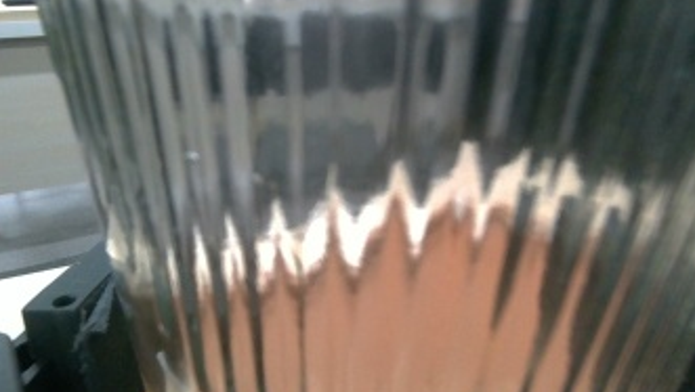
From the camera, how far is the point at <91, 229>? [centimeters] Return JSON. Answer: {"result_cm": 153.8}
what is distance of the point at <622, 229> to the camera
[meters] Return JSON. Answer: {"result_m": 0.050}
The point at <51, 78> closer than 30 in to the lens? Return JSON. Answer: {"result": false}
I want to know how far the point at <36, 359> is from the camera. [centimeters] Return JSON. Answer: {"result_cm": 6.6}
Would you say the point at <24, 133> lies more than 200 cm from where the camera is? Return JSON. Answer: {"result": false}
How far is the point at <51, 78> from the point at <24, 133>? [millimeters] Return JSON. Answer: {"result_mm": 174}
